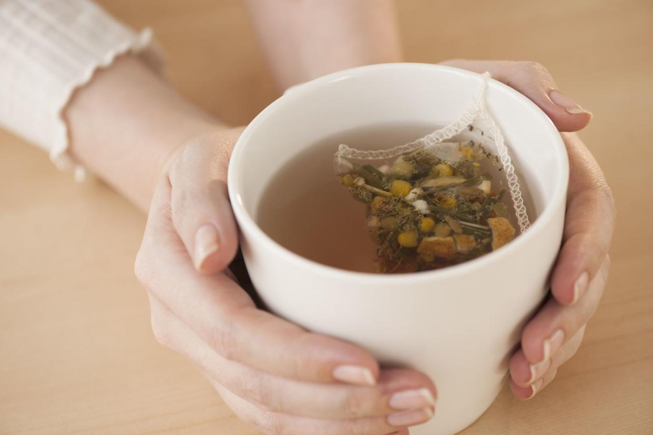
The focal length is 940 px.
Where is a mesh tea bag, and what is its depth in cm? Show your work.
Pixel: (437, 194)
Endpoints: (367, 213), (514, 172)
Size in pixels = sqrt((514 - 367)^2 + (213 - 172)^2) = 153 px
Actual size ≈ 4.9 cm
Depth = focal length * actual size / size in pixels = 940 * 4.9 / 153 = 30.1 cm
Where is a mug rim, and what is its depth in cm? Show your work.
Pixel: (415, 276)
Endpoints: (227, 185), (567, 188)
Size in pixels = sqrt((567 - 227)^2 + (188 - 185)^2) = 340 px
Actual size ≈ 9.2 cm
Depth = focal length * actual size / size in pixels = 940 * 9.2 / 340 = 25.4 cm
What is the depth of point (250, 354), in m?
0.270
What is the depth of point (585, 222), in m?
0.282
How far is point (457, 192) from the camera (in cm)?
30.1
